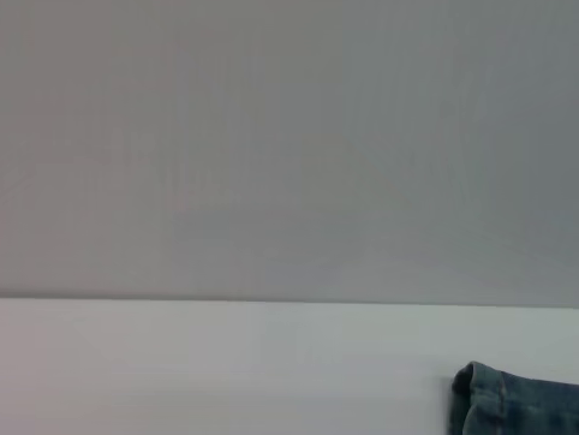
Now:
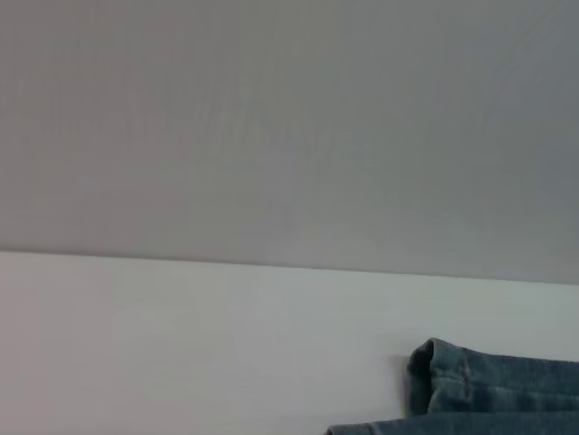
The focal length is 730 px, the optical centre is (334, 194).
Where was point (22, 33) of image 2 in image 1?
[198, 138]
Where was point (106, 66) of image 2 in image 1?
[258, 157]
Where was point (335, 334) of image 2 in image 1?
[445, 360]
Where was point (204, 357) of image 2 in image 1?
[339, 381]
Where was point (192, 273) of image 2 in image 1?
[323, 310]
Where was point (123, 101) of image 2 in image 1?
[270, 181]
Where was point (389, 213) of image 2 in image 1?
[486, 255]
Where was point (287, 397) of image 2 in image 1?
[409, 413]
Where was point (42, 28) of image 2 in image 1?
[213, 133]
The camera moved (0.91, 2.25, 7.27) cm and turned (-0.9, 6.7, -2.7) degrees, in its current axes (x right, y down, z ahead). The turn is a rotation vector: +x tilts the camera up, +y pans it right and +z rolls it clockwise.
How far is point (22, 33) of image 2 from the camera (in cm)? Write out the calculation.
Same point in image 1: (198, 138)
Lens distortion: small
Without the rotation = (198, 138) rotated by (0.9, -6.7, 2.7) degrees = (110, 116)
Parallax in x = 110 - 22 = 88 px
Pixels from centre = 110 - 334 = -224 px
Depth = (focal length * move right - pixels from centre * move ahead) / parallax = (730 * 0.91 - (-224) * 7.27) / 88 = (664.3 - (-1628.48)) / 88 = 2292.78 / 88 = 26.1 cm
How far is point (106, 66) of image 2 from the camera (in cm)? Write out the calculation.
Same point in image 1: (258, 157)
Lens distortion: small
Without the rotation = (258, 157) rotated by (0.9, -6.7, 2.7) degrees = (172, 139)
Parallax in y = 139 - 66 = 73 px
Pixels from centre = 139 - 194 = -55 px
Depth = (focal length * move down - pixels from centre * move ahead) / parallax = (730 * 2.25 - (-55) * 7.27) / 73 = (1642.5 - (-399.85)) / 73 = 2042.35 / 73 = 28.0 cm
